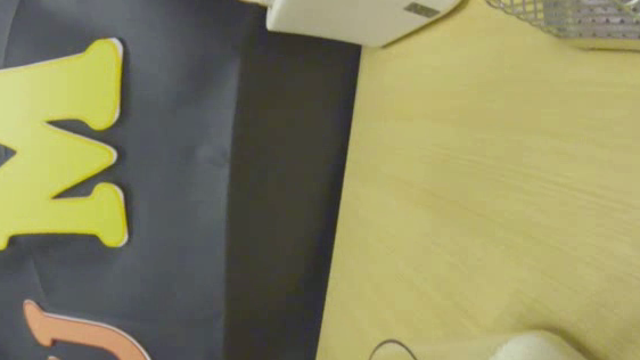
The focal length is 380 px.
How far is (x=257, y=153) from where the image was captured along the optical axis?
0.551m

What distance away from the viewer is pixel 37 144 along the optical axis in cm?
44.1

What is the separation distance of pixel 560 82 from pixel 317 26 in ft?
0.906

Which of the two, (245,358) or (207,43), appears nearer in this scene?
(207,43)

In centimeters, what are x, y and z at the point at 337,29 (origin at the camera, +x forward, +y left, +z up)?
(42.5, -2.3, 21.3)

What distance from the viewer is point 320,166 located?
1.958 ft

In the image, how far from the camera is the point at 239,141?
1.754 feet

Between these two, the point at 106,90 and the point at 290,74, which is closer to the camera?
the point at 106,90

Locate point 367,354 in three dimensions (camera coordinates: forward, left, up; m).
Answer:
(0.464, -0.070, -0.268)

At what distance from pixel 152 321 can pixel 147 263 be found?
141 mm

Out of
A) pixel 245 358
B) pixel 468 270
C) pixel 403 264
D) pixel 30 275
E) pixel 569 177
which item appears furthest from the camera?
pixel 245 358

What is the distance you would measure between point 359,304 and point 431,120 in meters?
0.311

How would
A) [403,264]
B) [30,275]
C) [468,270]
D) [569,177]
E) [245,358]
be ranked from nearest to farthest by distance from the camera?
[569,177] < [468,270] < [403,264] < [30,275] < [245,358]

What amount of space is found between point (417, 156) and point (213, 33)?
0.323m

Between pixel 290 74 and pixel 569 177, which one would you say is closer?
pixel 569 177

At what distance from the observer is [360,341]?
0.493 metres

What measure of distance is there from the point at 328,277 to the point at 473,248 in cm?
39.0

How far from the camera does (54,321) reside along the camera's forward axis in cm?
54.0

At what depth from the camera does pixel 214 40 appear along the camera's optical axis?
0.476 metres

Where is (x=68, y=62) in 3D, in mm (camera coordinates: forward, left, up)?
(417, 327, 222)

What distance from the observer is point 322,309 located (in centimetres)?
68.6

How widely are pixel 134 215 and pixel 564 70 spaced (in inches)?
22.43

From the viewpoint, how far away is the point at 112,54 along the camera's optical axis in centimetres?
43.5
